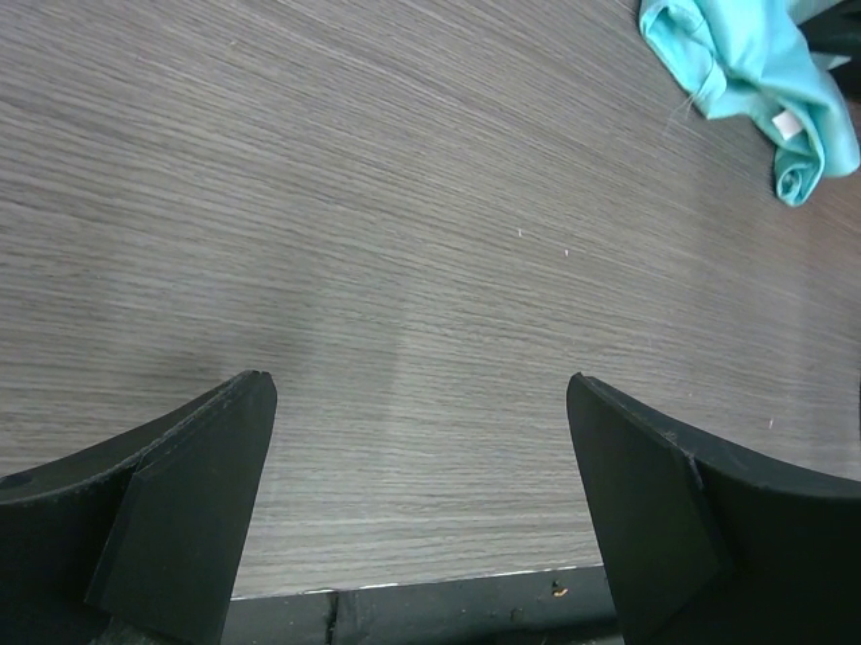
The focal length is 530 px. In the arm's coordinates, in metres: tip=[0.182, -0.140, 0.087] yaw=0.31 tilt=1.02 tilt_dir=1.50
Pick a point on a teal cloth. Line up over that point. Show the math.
Teal cloth: at (736, 54)
Where the gripper would land: (322, 375)
Offset right in the picture ≈ 0.271 m
Offset up in the picture ≈ 0.203 m
Picture right, in the arm's axes = (cos(yaw), sin(yaw)) = (cos(0.31), sin(0.31)) = (0.952, 0.305)
Picture up, in the arm's axes = (-sin(yaw), cos(yaw)) = (-0.305, 0.952)
Move = offset right · picture right + offset up · picture up = 0.271 · (0.952, 0.305) + 0.203 · (-0.305, 0.952) = (0.196, 0.276) m
Target = tip + move = (0.182, -0.140) + (0.196, 0.276) = (0.378, 0.136) m
Distance to move = √(0.196² + 0.276²) = 0.339 m
Already lined up (within 0.02 m)? 0.339 ≥ 0.02, so no
